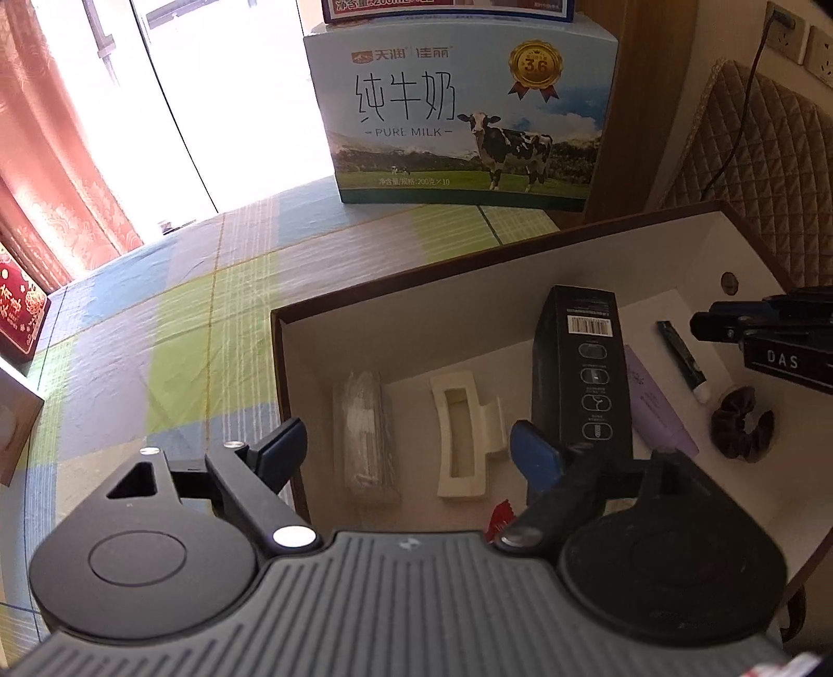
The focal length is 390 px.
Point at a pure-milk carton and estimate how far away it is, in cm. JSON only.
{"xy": [463, 114], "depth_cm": 31.2}
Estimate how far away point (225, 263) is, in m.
0.394
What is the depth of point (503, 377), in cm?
28.9
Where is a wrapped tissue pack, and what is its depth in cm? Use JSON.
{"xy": [364, 437], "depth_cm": 22.9}
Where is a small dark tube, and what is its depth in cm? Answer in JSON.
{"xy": [682, 359], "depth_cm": 27.0}
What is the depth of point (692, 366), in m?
0.264
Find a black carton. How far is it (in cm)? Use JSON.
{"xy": [581, 375], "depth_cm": 20.1}
